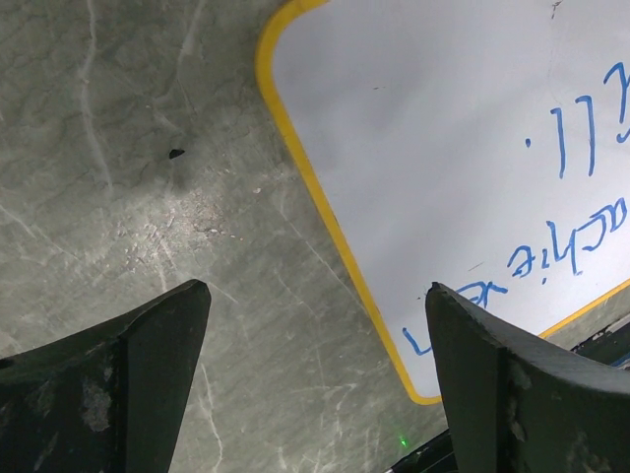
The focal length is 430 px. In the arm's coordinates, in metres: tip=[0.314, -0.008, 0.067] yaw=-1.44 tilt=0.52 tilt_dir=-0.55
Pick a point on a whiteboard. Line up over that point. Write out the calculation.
Whiteboard: at (517, 133)
Where the gripper would land: (276, 218)
Offset right in the picture ≈ 0.128 m
Offset up in the picture ≈ 0.032 m
Picture right, in the arm's axes = (cos(yaw), sin(yaw)) = (cos(-1.44), sin(-1.44)) = (0.130, -0.991)
Picture up, in the arm's axes = (-sin(yaw), cos(yaw)) = (0.991, 0.130)
Move = offset right × picture right + offset up × picture up = 0.128 × (0.130, -0.991) + 0.032 × (0.991, 0.130) = (0.048, -0.123) m
New position = tip + move = (0.314, -0.008) + (0.048, -0.123) = (0.362, -0.131) m
Distance to move = √(0.048² + (-0.123)²) = 0.132 m
Lined up to begin with (within 0.02 m)? 0.132 ≥ 0.02, so no
